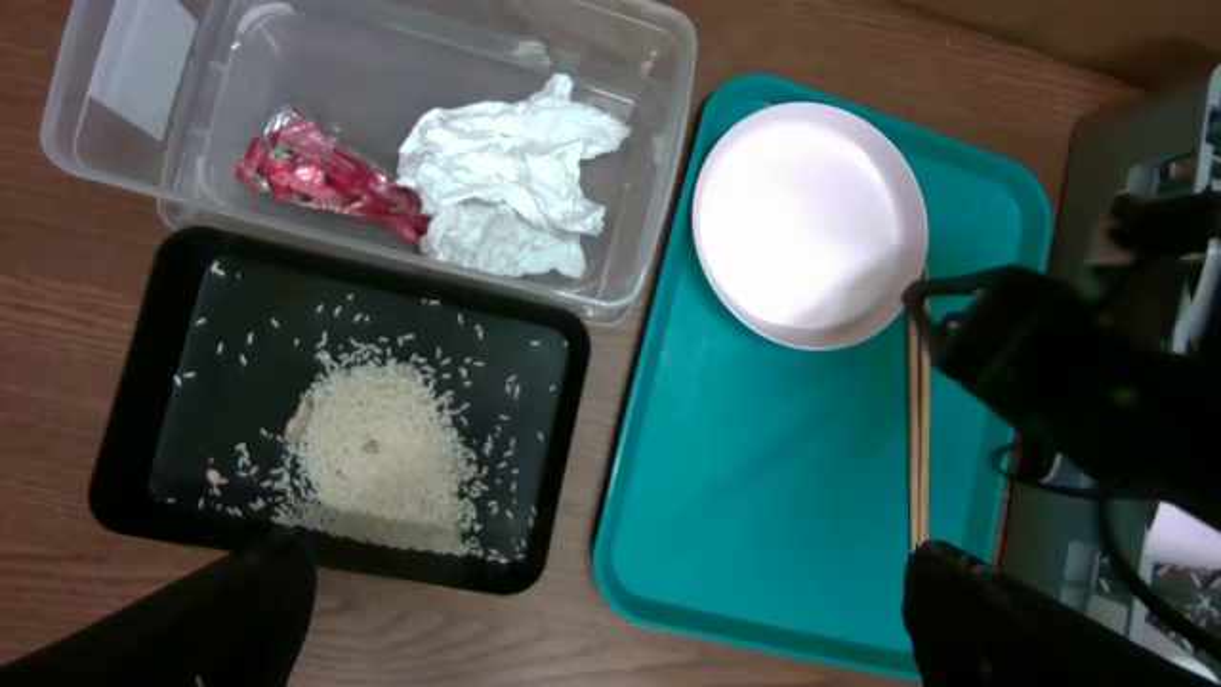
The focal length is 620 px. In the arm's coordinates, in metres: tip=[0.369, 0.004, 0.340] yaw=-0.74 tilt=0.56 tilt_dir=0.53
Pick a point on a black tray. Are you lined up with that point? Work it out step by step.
Black tray: pixel (235, 279)
Spot straight below the gripper: (518, 431)
Gap right in the picture ~ -0.189 m
Gap up in the picture ~ 0.098 m
Picture right, in the arm's axes = (cos(yaw), sin(yaw)) = (cos(-0.74), sin(-0.74)) = (0.738, -0.674)
Picture up, in the arm's axes = (-sin(yaw), cos(yaw)) = (0.674, 0.738)
Move = gap right * picture right + gap up * picture up = -0.189 * (0.738, -0.674) + 0.098 * (0.674, 0.738) = (-0.073, 0.200) m
New position = tip + move = (0.369, 0.004) + (-0.073, 0.200) = (0.296, 0.204) m
Length of the move = sqrt((-0.073)**2 + 0.200**2) = 0.213 m
Lined up (within 0.02 m)? 0.213 >= 0.02, so no
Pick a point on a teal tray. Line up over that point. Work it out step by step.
Teal tray: pixel (752, 546)
Spot straight below the gripper: (518, 431)
Gap right in the picture ~ 0.174 m
Gap up in the picture ~ -0.085 m
Picture right, in the arm's axes = (cos(yaw), sin(yaw)) = (cos(-0.74), sin(-0.74)) = (0.738, -0.674)
Picture up, in the arm's axes = (-sin(yaw), cos(yaw)) = (0.674, 0.738)
Move = gap right * picture right + gap up * picture up = 0.174 * (0.738, -0.674) + (-0.085) * (0.674, 0.738) = (0.071, -0.180) m
New position = tip + move = (0.369, 0.004) + (0.071, -0.180) = (0.440, -0.176) m
Length of the move = sqrt(0.071**2 + (-0.180)**2) = 0.193 m
Lined up before moving (within 0.02 m)? 0.193 >= 0.02, so no
